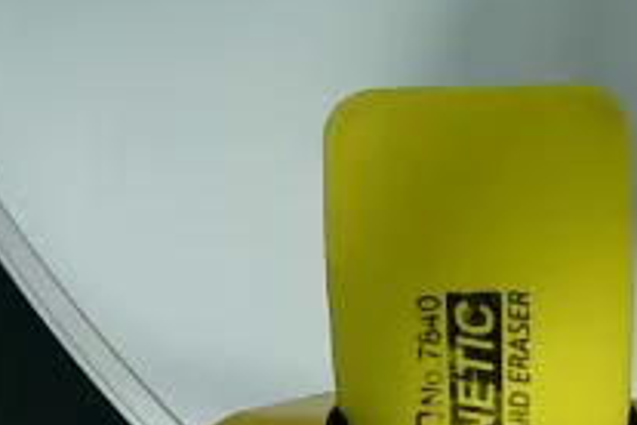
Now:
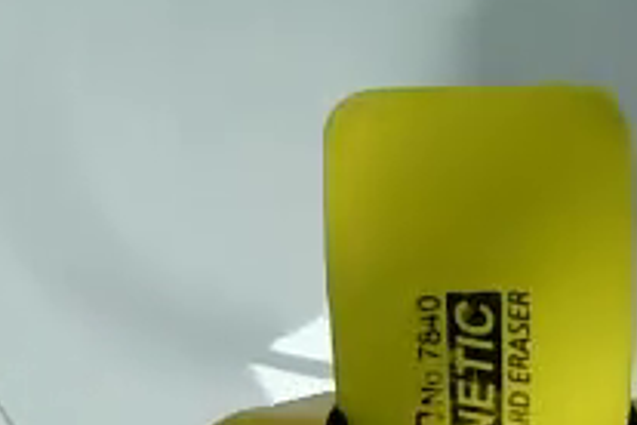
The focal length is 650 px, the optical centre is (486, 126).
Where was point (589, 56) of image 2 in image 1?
out of view
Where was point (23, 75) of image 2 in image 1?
out of view
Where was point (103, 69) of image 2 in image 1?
out of view
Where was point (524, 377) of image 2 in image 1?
moved
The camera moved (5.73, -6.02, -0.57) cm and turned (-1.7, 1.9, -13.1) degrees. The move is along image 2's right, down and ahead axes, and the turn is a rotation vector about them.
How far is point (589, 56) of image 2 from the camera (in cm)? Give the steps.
Match in image 1: out of view, so can't triangulate
Depth by eye ~ 18.4 cm
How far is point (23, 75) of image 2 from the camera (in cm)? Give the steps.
Match in image 1: out of view, so can't triangulate
Depth by eye ~ 18.6 cm
